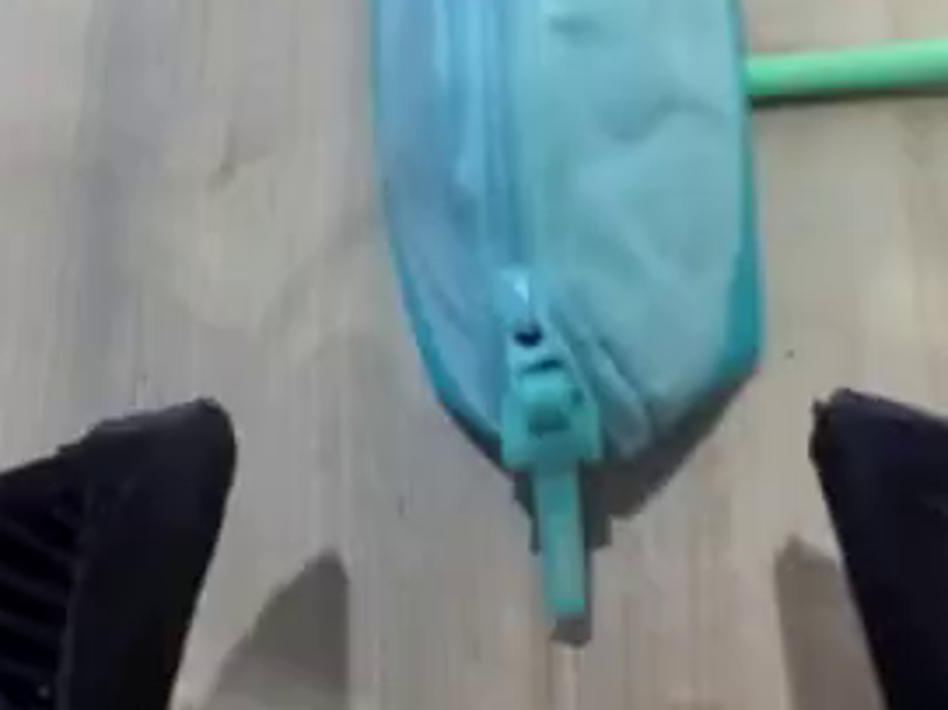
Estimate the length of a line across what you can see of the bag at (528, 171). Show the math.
True size ≈ 7.5 cm
Opposite edges: (383, 182), (745, 155)
Size in pixels = √((745 - 383)² + (182 - 155)²) = 363 px
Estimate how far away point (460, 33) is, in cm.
22.2
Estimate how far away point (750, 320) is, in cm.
28.1
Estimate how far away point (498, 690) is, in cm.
27.9
